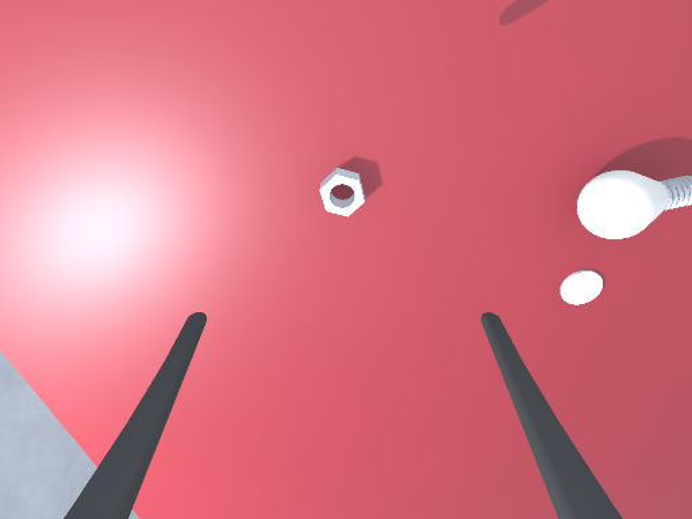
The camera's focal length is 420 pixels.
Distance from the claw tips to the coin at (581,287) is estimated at 0.18m.
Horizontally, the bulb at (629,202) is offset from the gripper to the right.
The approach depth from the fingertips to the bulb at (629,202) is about 0.08m.
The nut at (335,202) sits 0.10m from the gripper's fingertips.
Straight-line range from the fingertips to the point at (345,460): 0.25m.
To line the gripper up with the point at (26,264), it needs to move 0.18m left.
